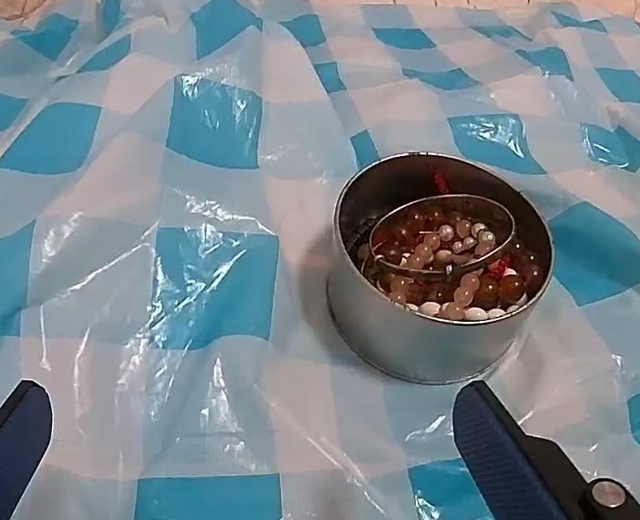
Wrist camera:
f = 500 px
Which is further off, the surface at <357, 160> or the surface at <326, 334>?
The surface at <357, 160>.
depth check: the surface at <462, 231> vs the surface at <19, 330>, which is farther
The surface at <462, 231>.
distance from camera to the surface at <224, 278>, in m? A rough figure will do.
0.21 m.
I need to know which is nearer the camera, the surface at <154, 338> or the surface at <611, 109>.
The surface at <154, 338>.
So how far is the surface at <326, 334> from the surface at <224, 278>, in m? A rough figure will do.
0.05 m.
